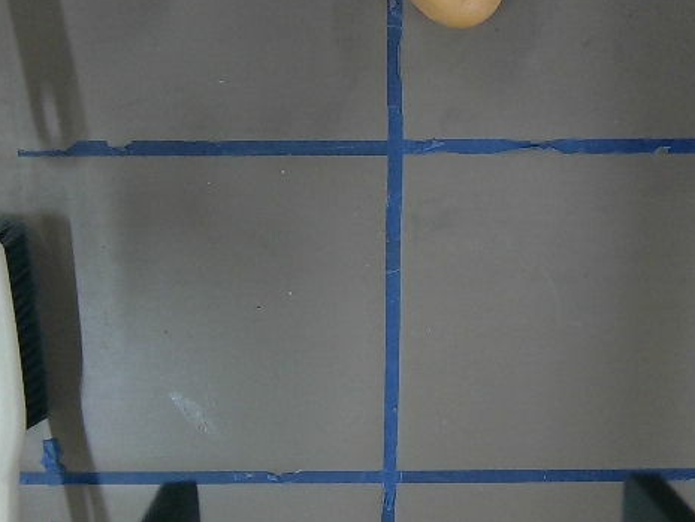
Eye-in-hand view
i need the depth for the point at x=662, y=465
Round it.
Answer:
approximately 20 in
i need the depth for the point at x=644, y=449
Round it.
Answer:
approximately 20 in
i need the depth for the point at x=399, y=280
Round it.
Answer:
approximately 19 in
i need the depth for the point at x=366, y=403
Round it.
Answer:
approximately 20 in
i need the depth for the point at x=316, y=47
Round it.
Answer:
approximately 17 in
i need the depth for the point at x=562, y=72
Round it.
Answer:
approximately 17 in
